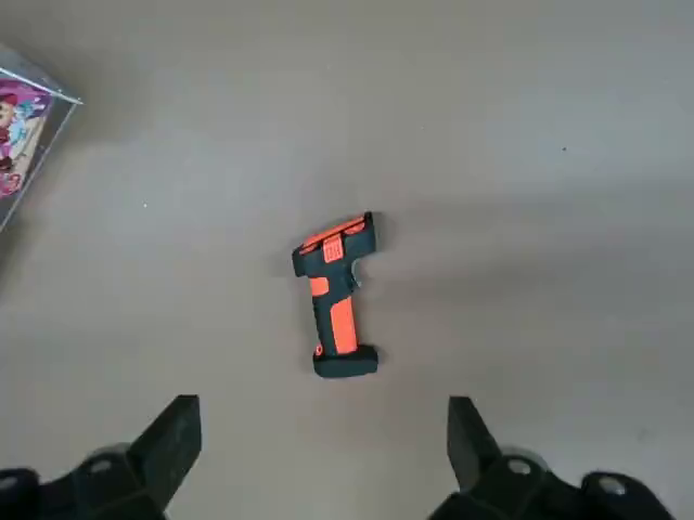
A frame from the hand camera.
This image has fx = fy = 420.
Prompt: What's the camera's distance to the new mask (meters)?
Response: Not visible.

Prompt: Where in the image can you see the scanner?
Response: <335, 295>

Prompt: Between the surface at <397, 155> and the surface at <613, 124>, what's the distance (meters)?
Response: 0.259 meters.

